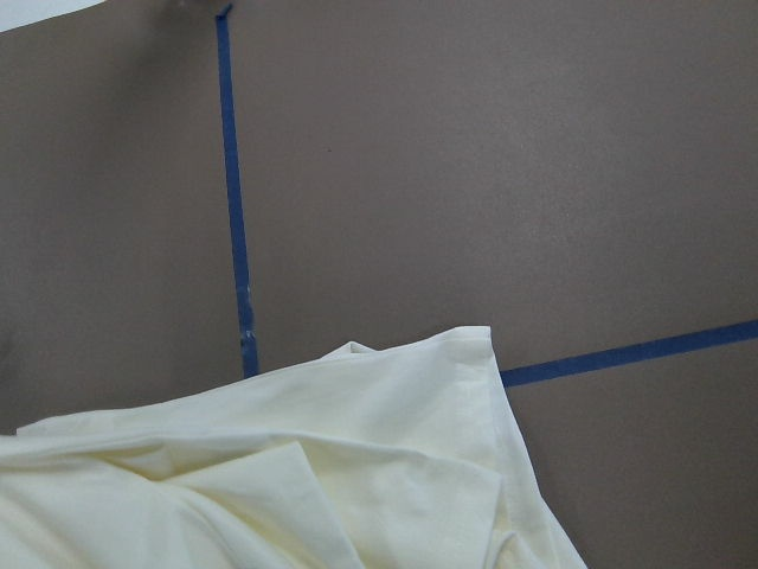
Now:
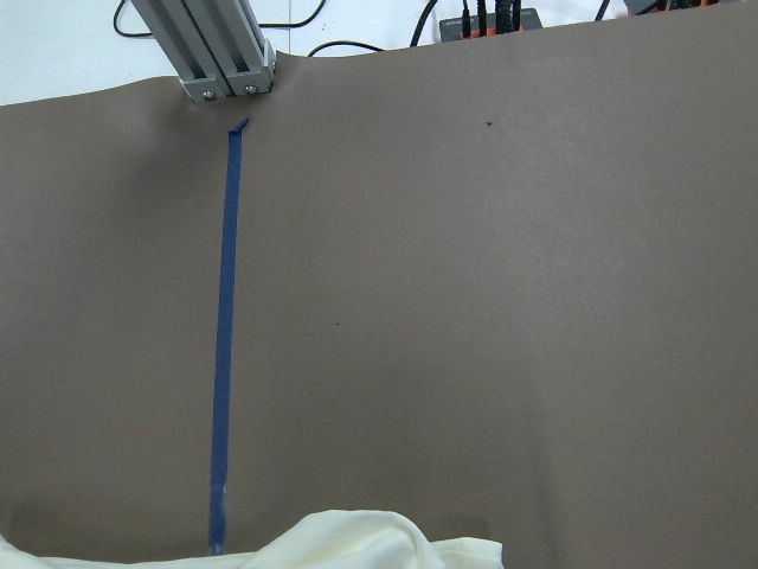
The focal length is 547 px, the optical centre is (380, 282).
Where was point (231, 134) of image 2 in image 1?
[218, 19]
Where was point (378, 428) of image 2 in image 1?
[375, 222]
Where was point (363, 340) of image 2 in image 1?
[353, 159]
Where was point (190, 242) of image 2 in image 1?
[192, 109]
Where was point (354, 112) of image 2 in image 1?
out of view
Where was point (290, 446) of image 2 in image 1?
[301, 248]
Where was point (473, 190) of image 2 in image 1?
[434, 30]
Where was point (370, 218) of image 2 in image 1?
[348, 66]
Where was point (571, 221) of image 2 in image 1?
[521, 41]
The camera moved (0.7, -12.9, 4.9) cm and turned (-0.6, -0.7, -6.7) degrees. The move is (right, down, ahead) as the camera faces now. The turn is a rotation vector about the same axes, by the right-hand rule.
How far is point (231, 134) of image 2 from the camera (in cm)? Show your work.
Same point in image 1: (218, 19)
Lens distortion: small
Corrected for the turn = (218, 19) rotated by (0.6, 0.7, 6.7) degrees = (257, -4)
Parallax in y = -4 - 134 = -138 px
Pixels from centre = -4 - 282 = -286 px
Depth = (focal length * move down - pixels from centre * move ahead) / parallax = (547 * (-12.9) - (-286) * 4.9) / (-138) = (-7056.3 - (-1401.4)) / (-138) = -5654.9 / (-138) = 41.0 cm
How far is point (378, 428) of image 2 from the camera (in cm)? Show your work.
Same point in image 1: (375, 222)
Lens distortion: small
Corrected for the turn = (375, 222) rotated by (0.6, 0.7, 6.7) degrees = (389, 216)
Parallax in y = 216 - 428 = -212 px
Pixels from centre = 216 - 282 = -66 px
Depth = (focal length * move down - pixels from centre * move ahead) / parallax = (547 * (-12.9) - (-66) * 4.9) / (-212) = (-7056.3 - (-323.4)) / (-212) = -6732.9 / (-212) = 31.8 cm
